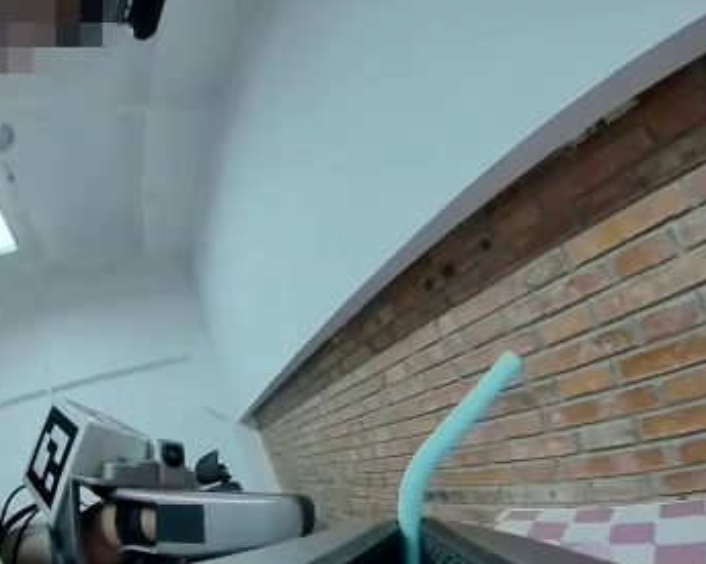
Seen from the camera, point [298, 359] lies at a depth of 130.9 centimetres.
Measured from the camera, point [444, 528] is 7.6 centimetres away.
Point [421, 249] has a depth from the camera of 72.8 centimetres.
